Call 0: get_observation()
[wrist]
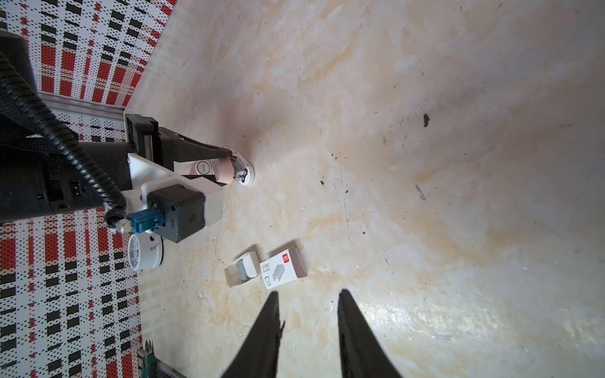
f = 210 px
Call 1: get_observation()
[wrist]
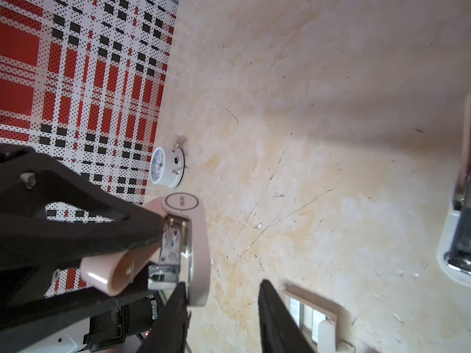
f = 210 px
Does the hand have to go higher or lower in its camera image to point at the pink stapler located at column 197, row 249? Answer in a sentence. For the jaws to point directly at the pink stapler located at column 197, row 249, the camera frame direction is up.
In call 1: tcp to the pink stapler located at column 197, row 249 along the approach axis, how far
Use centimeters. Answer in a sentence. Along where the gripper points, the separation between its tips and the pink stapler located at column 197, row 249 is 1 cm.
